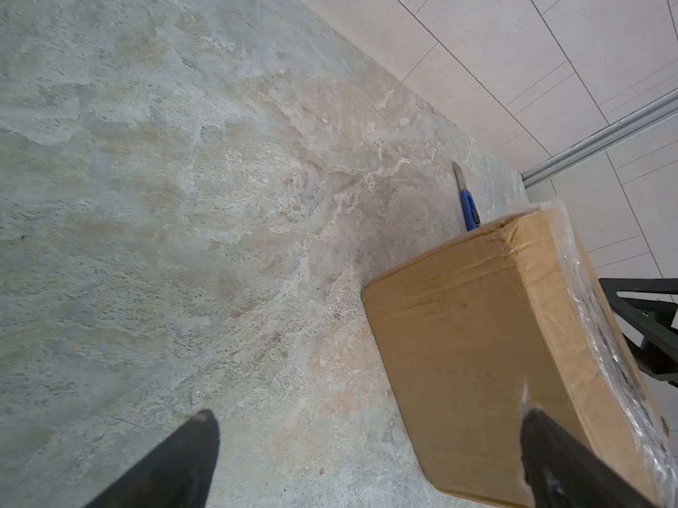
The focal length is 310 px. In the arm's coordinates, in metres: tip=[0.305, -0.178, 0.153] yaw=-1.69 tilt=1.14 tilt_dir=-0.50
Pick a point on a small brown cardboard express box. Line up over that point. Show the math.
Small brown cardboard express box: at (478, 330)
Spot straight below the gripper: (210, 438)
Offset right in the image: about 0.137 m
Offset up in the image: about 0.062 m
Image right, in the arm's axes = (cos(yaw), sin(yaw)) = (cos(-1.69), sin(-1.69)) = (-0.119, -0.993)
Image up, in the arm's axes = (-sin(yaw), cos(yaw)) = (0.993, -0.119)
Move = offset right * image right + offset up * image up = 0.137 * (-0.119, -0.993) + 0.062 * (0.993, -0.119) = (0.045, -0.143) m
Target = tip + move = (0.305, -0.178) + (0.045, -0.143) = (0.350, -0.321) m
Distance to move = sqrt(0.045^2 + (-0.143)^2) = 0.150 m
Lined up before moving (within 0.02 m)? 0.150 >= 0.02, so no
